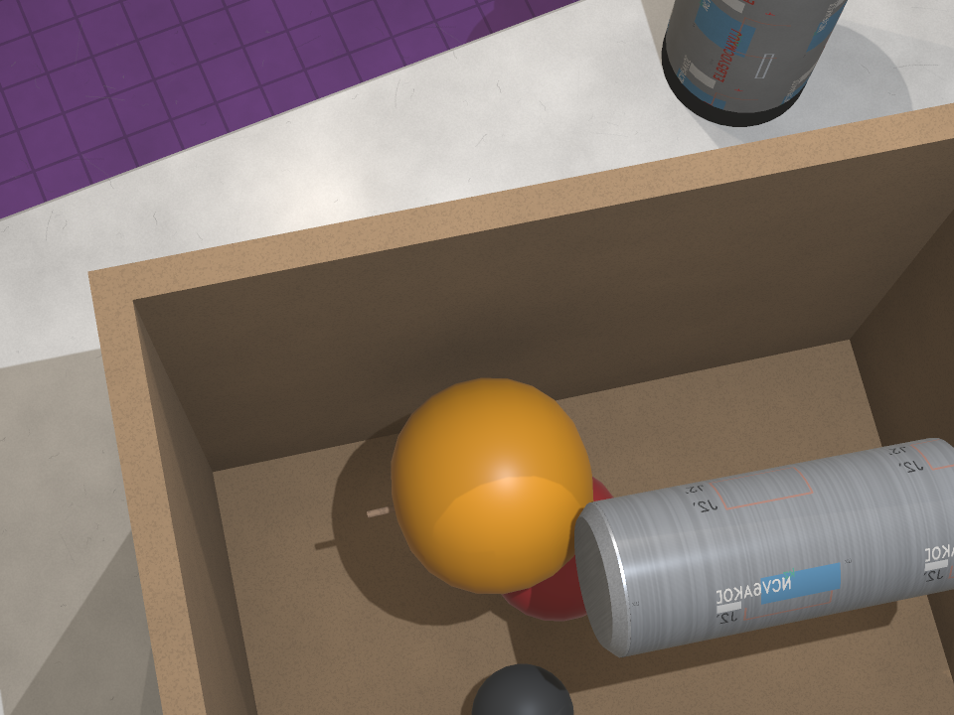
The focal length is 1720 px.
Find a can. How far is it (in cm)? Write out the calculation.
Location: (767, 546)
Edge pixels: (758, 471), (787, 623)
Apparent size = √((787 - 758)² + (623 - 471)²) = 155 px
Actual size ≈ 5.2 cm
Distance from the camera = focal length × actual size / apparent size = 1720 × 5.2 / 155 = 57.7 cm
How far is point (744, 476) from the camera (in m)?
0.59
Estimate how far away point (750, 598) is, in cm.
56.5
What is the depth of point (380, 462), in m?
0.71
